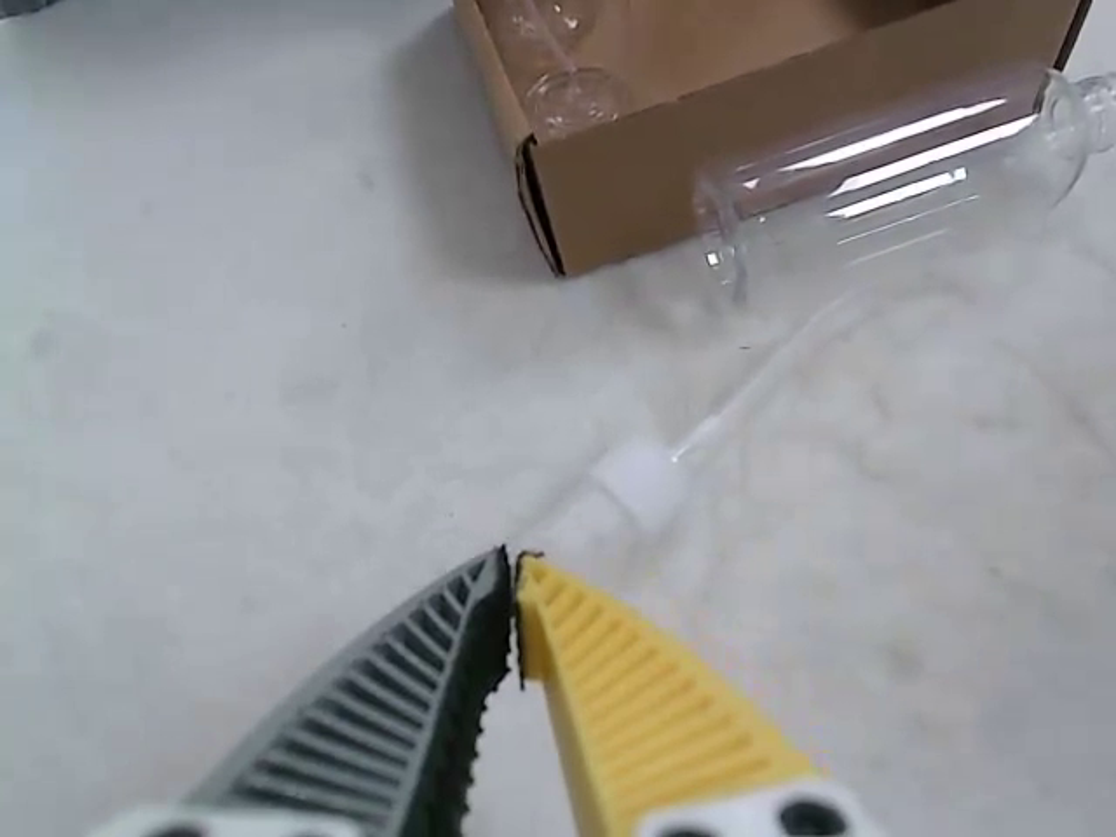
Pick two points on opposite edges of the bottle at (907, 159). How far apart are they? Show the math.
True size ~ 4.2 cm
Edges: (891, 108), (937, 251)
Apparent size = sqrt((937 - 891)**2 + (251 - 108)**2) = 150 px
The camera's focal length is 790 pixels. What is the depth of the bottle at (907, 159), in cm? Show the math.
Distance = focal length * true size / apparent size = 790 * 4.2 / 150 = 22.1 cm
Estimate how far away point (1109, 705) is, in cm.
16.0
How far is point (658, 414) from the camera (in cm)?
21.3
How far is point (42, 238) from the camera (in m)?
0.306
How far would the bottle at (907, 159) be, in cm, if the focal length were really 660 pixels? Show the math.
Distance = focal length * true size / apparent size = 660 * 4.2 / 150 = 18.5 cm
